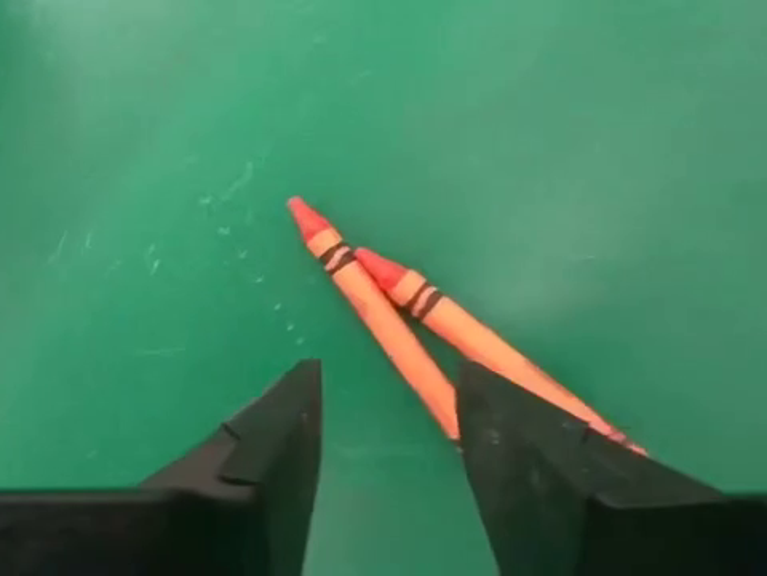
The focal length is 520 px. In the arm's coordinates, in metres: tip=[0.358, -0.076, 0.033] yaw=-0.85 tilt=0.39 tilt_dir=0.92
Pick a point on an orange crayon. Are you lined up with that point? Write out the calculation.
Orange crayon: pixel (419, 368)
Spot straight below the gripper: (391, 367)
Error right in the picture ≈ 0.008 m
Error up in the picture ≈ 0.000 m
Picture right, in the arm's axes = (cos(yaw), sin(yaw)) = (cos(-0.85), sin(-0.85)) = (0.660, -0.751)
Picture up, in the arm's axes = (-sin(yaw), cos(yaw)) = (0.751, 0.660)
Move = error right * picture right + error up * picture up = 0.008 * (0.660, -0.751) + 0.000 * (0.751, 0.660) = (0.005, -0.006) m
New position = tip + move = (0.358, -0.076) + (0.005, -0.006) = (0.363, -0.082) m
Distance to move = sqrt(0.005^2 + (-0.006)^2) = 0.008 m
Lined up (within 0.02 m)? 0.008 < 0.02, so yes
